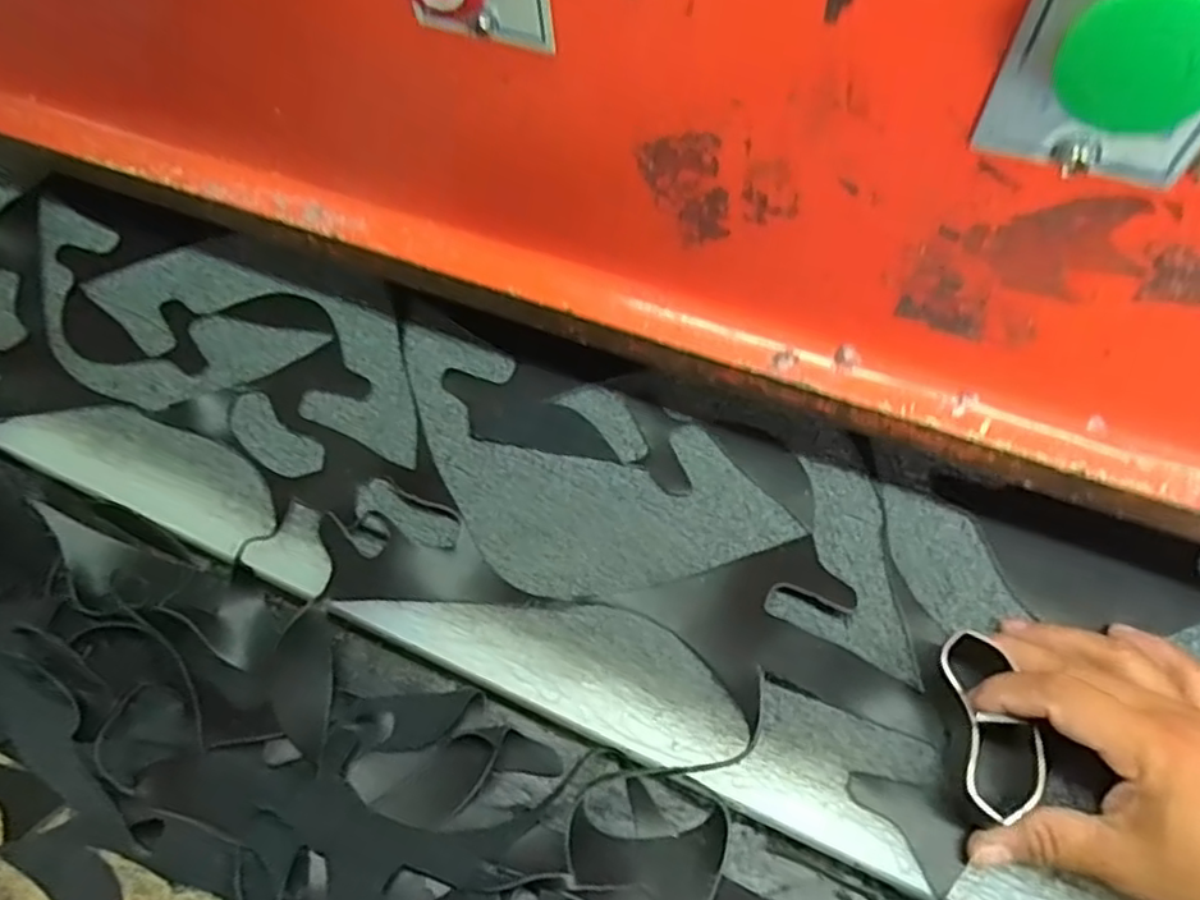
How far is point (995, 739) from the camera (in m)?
0.335
